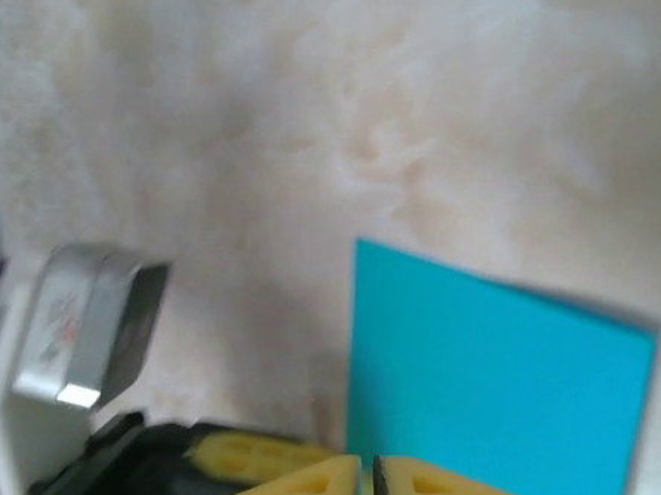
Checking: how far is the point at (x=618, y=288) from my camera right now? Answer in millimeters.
119 mm

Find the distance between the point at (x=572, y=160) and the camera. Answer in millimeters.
124 mm

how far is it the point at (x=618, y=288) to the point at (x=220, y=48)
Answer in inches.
6.9 in

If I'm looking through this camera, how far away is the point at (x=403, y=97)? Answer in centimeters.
15.9 cm

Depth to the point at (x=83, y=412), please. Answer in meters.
0.191 m

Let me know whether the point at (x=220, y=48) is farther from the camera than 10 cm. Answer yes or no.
yes

